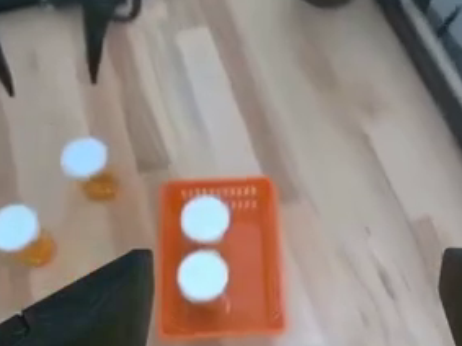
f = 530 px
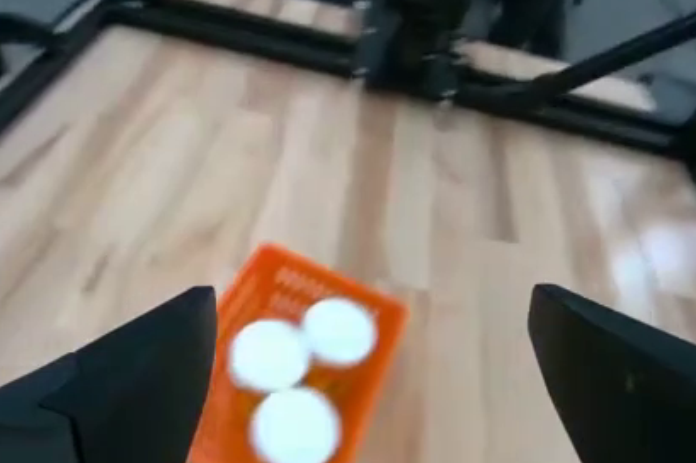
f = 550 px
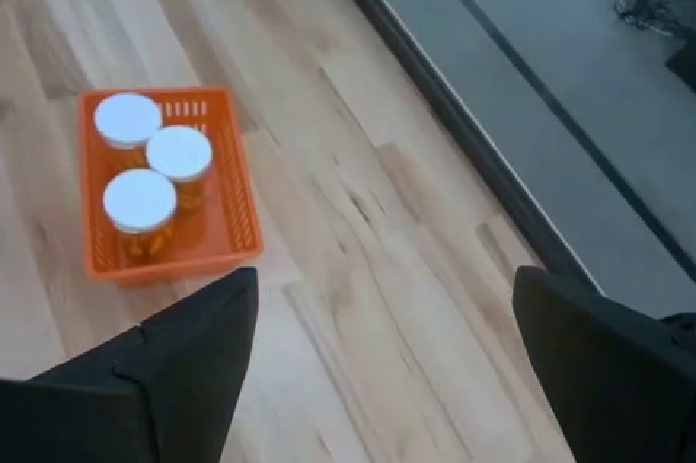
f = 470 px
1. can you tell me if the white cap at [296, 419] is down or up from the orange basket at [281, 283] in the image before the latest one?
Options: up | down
down
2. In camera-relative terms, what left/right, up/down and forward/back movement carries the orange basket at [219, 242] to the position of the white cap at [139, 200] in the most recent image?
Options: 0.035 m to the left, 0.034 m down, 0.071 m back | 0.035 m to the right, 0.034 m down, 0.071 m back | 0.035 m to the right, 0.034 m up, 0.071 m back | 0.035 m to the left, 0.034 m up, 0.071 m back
0.035 m to the left, 0.034 m up, 0.071 m back
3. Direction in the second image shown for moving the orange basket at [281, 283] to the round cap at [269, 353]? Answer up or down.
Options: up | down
down
